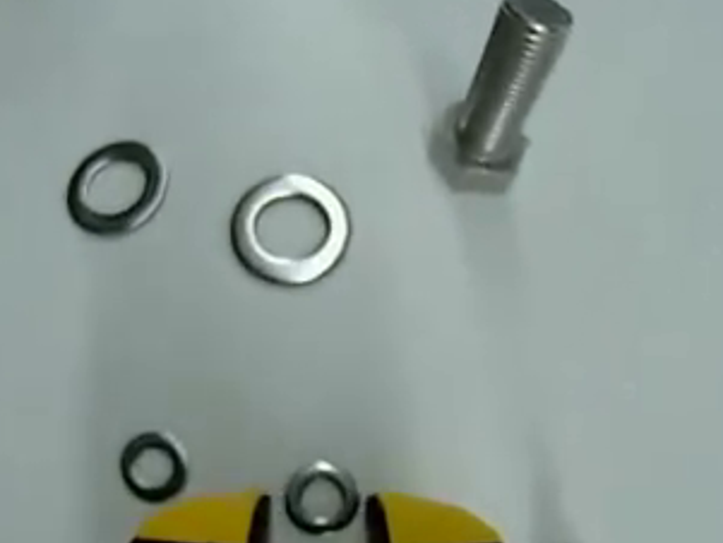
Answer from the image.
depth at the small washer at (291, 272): 5.7 in
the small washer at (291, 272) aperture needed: 1.4 in
